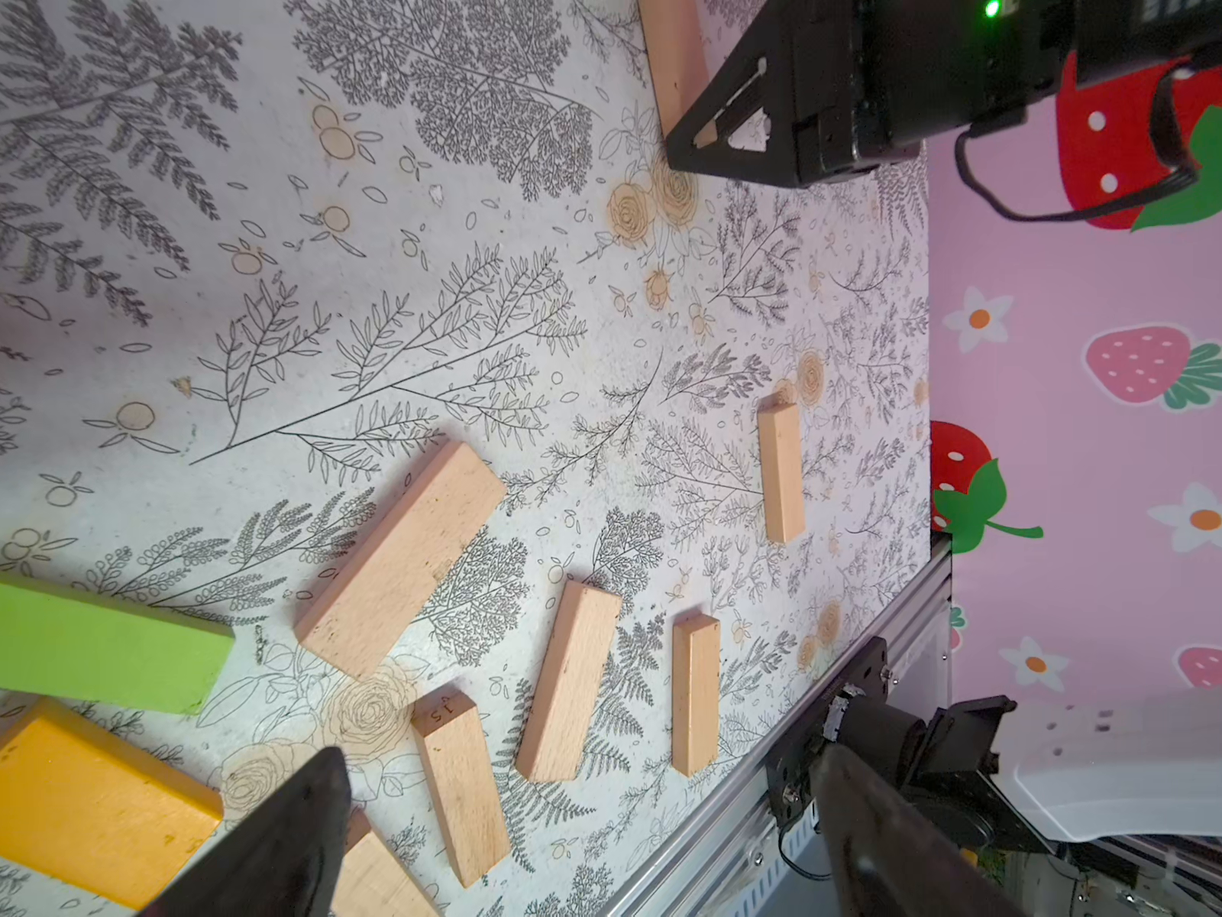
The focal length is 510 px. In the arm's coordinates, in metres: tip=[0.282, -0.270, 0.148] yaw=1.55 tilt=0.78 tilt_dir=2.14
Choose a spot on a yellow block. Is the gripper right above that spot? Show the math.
Yellow block: at (66, 800)
Where the gripper would land: (380, 605)
Gap right in the image ≈ -0.085 m
Gap up in the image ≈ -0.035 m
Image right, in the arm's axes = (cos(yaw), sin(yaw)) = (cos(1.55), sin(1.55)) = (0.021, 1.000)
Image up, in the arm's axes = (-sin(yaw), cos(yaw)) = (-1.000, 0.021)
Move = gap right * image right + gap up * image up = -0.085 * (0.021, 1.000) + (-0.035) * (-1.000, 0.021) = (0.033, -0.086) m
New position = tip + move = (0.282, -0.270) + (0.033, -0.086) = (0.315, -0.356) m
Distance to move = sqrt(0.033^2 + (-0.086)^2) = 0.092 m
Lined up (within 0.02 m)? 0.092 >= 0.02, so no
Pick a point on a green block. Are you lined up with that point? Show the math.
Green block: at (142, 651)
Where the gripper would land: (380, 605)
Gap right in the image ≈ -0.067 m
Gap up in the image ≈ 0.001 m
Image right, in the arm's axes = (cos(yaw), sin(yaw)) = (cos(1.55), sin(1.55)) = (0.021, 1.000)
Image up, in the arm's axes = (-sin(yaw), cos(yaw)) = (-1.000, 0.021)
Move = gap right * image right + gap up * image up = -0.067 * (0.021, 1.000) + 0.001 * (-1.000, 0.021) = (-0.002, -0.067) m
New position = tip + move = (0.282, -0.270) + (-0.002, -0.067) = (0.280, -0.337) m
Distance to move = sqrt((-0.002)^2 + (-0.067)^2) = 0.067 m
Lined up (within 0.02 m)? 0.067 >= 0.02, so no
